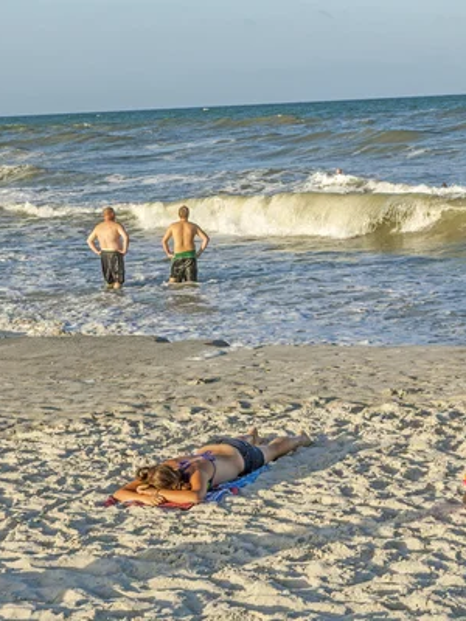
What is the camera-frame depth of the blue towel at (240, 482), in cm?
1246.6
